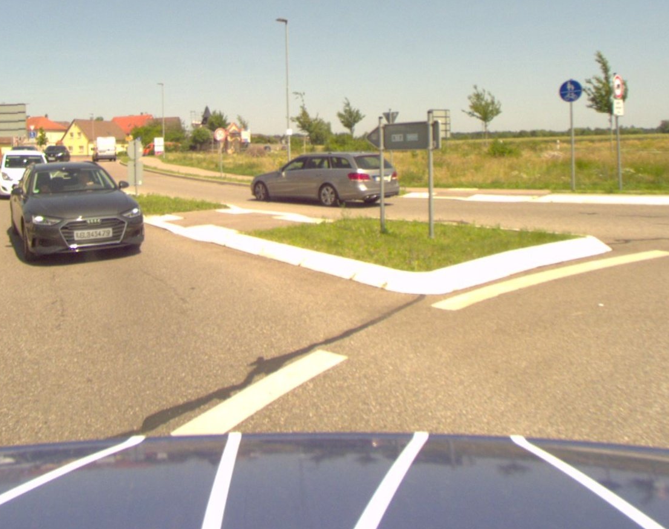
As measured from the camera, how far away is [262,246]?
876 centimetres

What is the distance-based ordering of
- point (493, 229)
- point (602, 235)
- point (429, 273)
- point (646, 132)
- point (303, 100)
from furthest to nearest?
point (646, 132), point (303, 100), point (493, 229), point (602, 235), point (429, 273)

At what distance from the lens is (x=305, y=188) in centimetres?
1526

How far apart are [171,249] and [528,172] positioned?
1989 cm

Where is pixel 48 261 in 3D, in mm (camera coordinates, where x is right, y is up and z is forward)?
(-4035, -2, 7282)

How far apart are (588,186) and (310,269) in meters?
14.8

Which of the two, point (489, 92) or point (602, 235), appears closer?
point (602, 235)

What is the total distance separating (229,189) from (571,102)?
1254 cm

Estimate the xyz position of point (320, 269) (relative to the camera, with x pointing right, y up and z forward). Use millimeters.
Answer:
(-233, -42, 7102)

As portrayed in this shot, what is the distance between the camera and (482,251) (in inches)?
315

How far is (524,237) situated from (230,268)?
5239mm

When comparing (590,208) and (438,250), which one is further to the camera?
(590,208)

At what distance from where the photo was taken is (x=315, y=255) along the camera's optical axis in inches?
307

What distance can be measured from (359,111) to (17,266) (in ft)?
197

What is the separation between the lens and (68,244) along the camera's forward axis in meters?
7.32

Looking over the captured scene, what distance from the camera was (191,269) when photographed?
777 cm

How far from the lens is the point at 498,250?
26.6 feet

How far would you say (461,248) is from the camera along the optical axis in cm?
828

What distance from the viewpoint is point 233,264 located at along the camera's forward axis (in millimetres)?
8099

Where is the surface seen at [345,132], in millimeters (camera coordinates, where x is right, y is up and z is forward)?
(944, 14602, 61167)

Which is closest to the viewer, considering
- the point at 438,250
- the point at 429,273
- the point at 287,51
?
the point at 429,273

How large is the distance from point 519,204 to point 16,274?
1272cm

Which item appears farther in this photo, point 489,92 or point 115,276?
point 489,92
